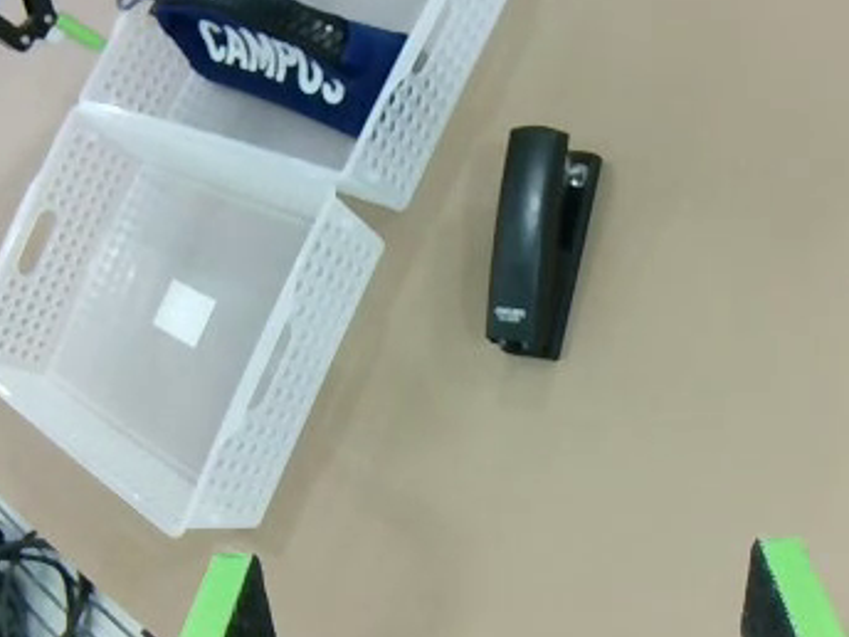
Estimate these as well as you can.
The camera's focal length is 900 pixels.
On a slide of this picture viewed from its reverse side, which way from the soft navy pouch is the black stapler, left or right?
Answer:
left
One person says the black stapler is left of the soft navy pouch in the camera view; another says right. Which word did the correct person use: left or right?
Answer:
right
